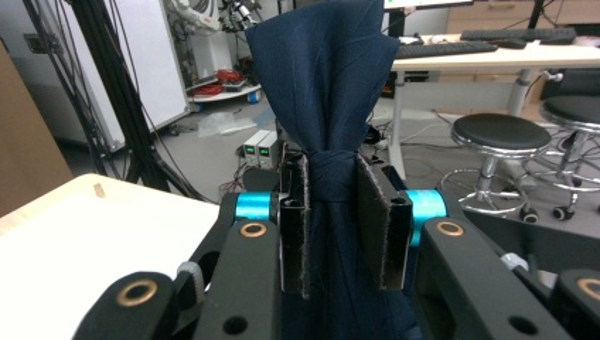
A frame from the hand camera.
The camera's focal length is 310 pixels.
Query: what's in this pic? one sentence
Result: A black two-jaw gripper is pinching a bunched-up dark blue cloth in a cluttered lab.
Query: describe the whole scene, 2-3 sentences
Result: Black gripper jaws with bright blue bands hold a gathered piece of dark blue fabric in the middle of the view. A white surface with a light wooden edge is at the lower left. Behind are round black stools, a desk with keyboards, loose cables on a grey floor and some robot equipment.
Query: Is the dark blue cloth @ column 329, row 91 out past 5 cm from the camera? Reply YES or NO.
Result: YES
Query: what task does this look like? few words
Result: Gripping or handling fabric
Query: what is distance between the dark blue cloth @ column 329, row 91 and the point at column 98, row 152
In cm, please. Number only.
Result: 127.4
